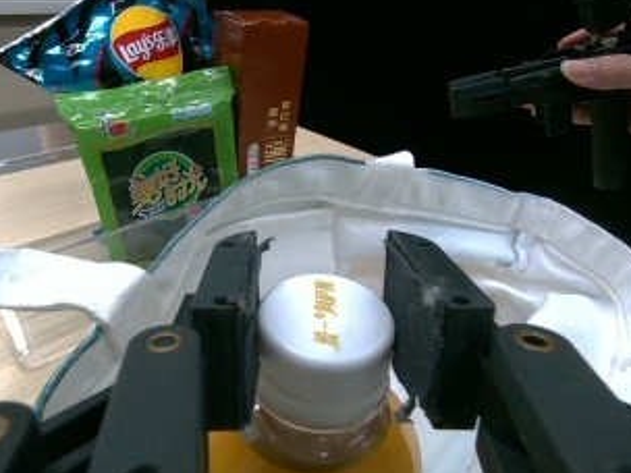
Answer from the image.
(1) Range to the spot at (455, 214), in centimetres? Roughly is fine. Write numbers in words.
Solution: twenty-nine centimetres
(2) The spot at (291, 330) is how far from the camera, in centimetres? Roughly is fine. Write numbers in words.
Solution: eight centimetres
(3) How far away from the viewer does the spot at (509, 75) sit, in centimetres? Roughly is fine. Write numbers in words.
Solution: thirty-five centimetres
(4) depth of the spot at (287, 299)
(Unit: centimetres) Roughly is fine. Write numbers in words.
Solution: eight centimetres
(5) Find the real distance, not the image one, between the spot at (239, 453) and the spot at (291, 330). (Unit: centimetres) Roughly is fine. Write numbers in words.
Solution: three centimetres
